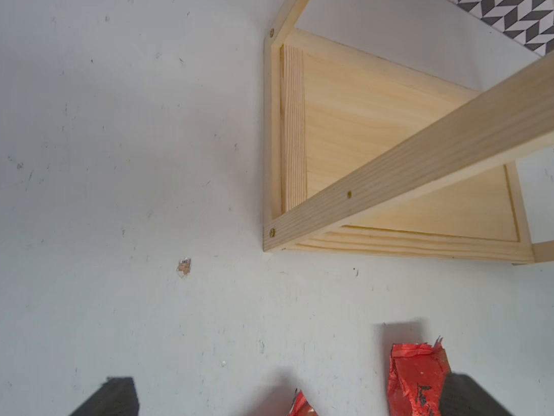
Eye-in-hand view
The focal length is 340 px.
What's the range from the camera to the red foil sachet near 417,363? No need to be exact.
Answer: 280 mm.
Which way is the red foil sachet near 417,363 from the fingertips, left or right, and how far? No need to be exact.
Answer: Right: 118 mm.
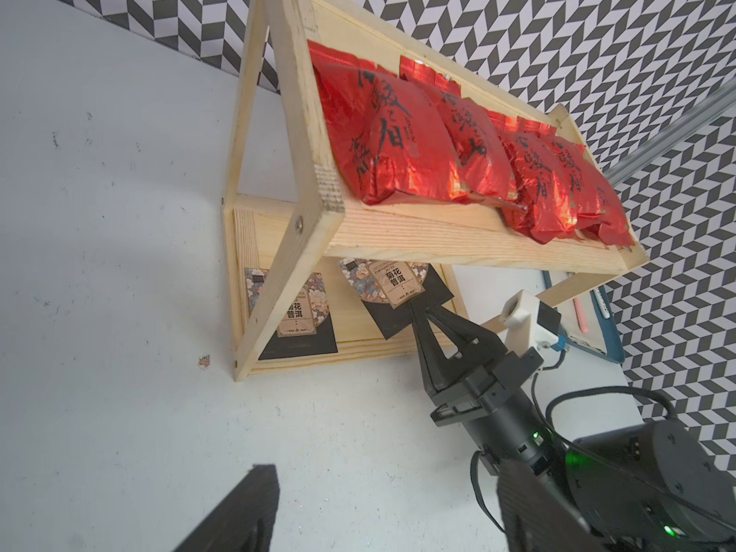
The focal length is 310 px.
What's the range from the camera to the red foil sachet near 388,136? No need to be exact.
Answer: 127 mm.
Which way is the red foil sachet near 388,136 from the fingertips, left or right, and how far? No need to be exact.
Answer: Right: 7 mm.
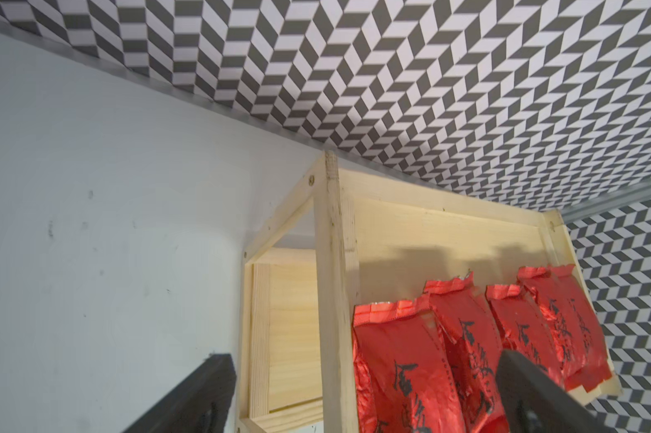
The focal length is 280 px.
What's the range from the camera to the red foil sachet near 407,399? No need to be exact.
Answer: 136 mm.
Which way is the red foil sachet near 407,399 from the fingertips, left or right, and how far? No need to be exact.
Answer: Right: 27 mm.
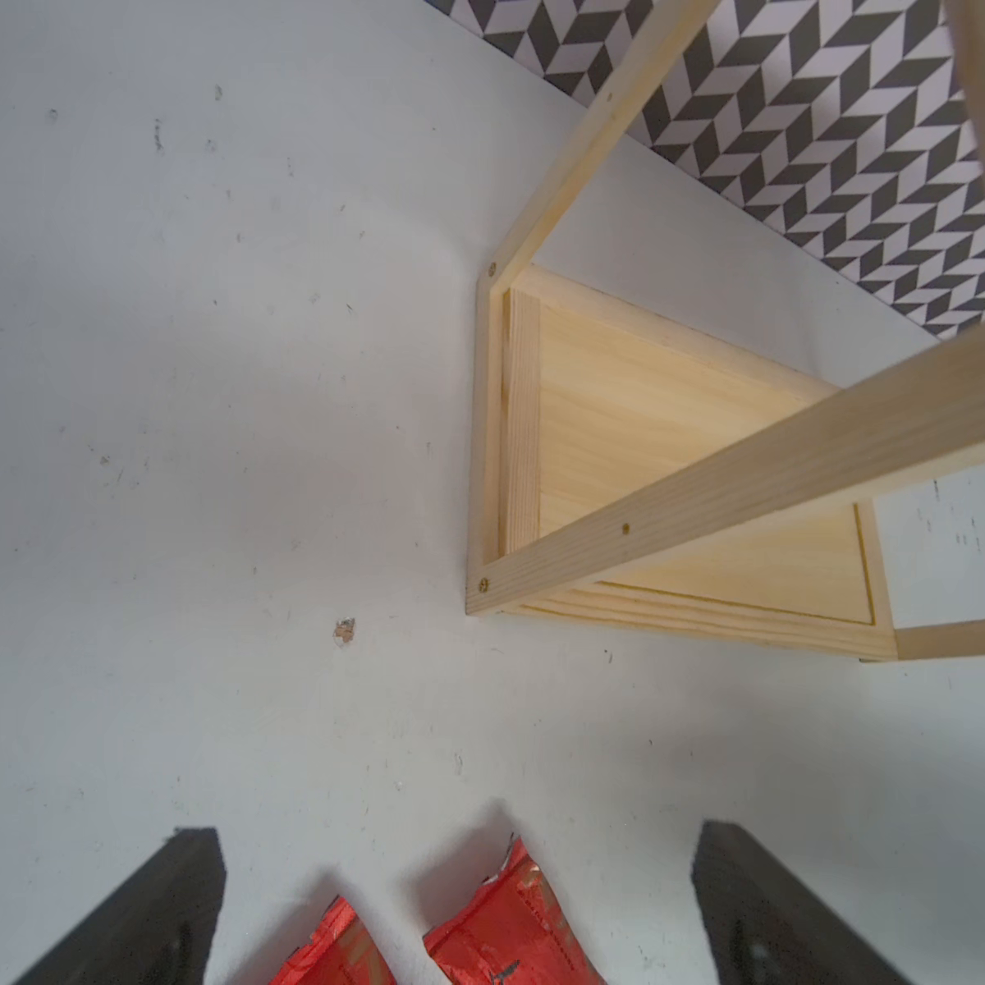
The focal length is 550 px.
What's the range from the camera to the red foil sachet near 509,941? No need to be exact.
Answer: 220 mm.
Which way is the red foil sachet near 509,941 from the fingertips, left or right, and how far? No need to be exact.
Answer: Right: 30 mm.
